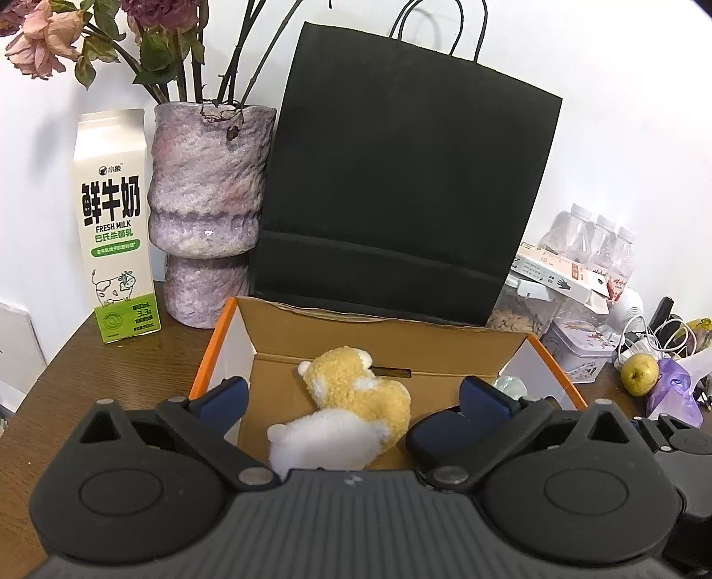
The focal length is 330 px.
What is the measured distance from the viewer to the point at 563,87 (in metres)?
0.317

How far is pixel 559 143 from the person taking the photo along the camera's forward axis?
35.9cm

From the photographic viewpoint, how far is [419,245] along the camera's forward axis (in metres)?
0.311

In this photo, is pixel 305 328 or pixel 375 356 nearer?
pixel 305 328

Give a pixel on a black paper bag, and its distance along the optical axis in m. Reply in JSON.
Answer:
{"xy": [401, 187], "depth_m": 0.285}

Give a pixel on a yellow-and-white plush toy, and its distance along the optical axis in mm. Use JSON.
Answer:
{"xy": [352, 405], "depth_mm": 234}

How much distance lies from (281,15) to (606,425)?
0.447m

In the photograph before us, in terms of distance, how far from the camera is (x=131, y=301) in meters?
0.287

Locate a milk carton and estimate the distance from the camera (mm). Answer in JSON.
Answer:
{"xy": [116, 232], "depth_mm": 245}

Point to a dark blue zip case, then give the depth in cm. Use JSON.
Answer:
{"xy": [438, 430], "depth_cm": 25.9}

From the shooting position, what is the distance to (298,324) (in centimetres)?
31.3

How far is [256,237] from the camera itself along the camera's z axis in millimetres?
314

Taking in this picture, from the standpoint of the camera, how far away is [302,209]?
293 mm

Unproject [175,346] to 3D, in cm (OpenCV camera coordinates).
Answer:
(-19.1, 5.2, 31.5)

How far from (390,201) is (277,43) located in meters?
0.238

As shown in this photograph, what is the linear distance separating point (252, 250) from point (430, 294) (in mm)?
186

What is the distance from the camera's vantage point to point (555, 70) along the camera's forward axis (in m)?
0.306

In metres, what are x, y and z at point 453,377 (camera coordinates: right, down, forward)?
(0.115, 0.092, 0.364)

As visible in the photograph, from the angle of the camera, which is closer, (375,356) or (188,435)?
(188,435)

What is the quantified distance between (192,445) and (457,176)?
288 millimetres

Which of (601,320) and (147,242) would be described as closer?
(147,242)
